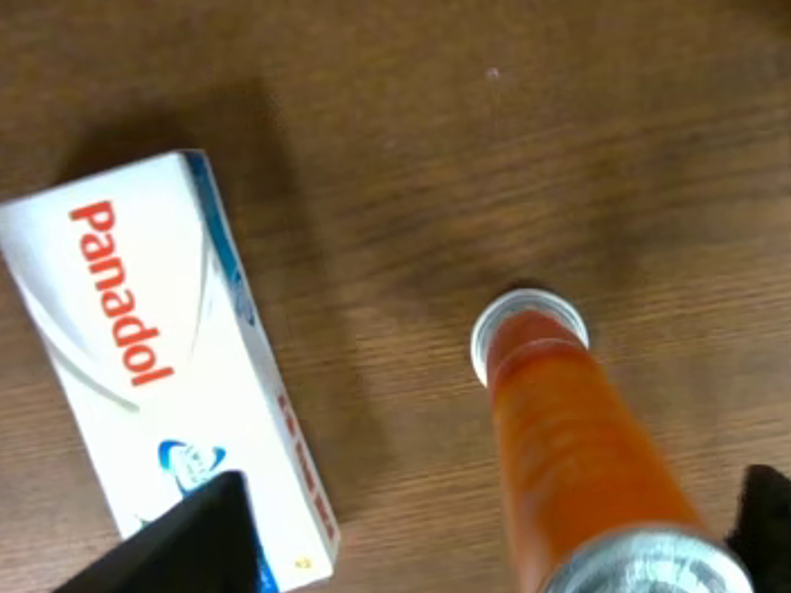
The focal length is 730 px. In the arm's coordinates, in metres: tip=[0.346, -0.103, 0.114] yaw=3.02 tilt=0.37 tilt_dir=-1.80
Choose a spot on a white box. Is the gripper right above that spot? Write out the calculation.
White box: at (118, 246)
Going straight down, the gripper lands at: (483, 343)
Offset right in the picture ≈ -0.093 m
Offset up in the picture ≈ 0.025 m
Picture right, in the arm's axes = (cos(yaw), sin(yaw)) = (cos(3.02), sin(3.02)) = (-0.993, 0.121)
Picture up, in the arm's axes = (-sin(yaw), cos(yaw)) = (-0.121, -0.993)
Move = offset right × picture right + offset up × picture up = -0.093 × (-0.993, 0.121) + 0.025 × (-0.121, -0.993) = (0.089, -0.036) m
New position = tip + move = (0.346, -0.103) + (0.089, -0.036) = (0.435, -0.139) m
Length of the move = √(0.089² + (-0.036)²) = 0.096 m
Lined up (within 0.02 m)? 0.096 ≥ 0.02, so no
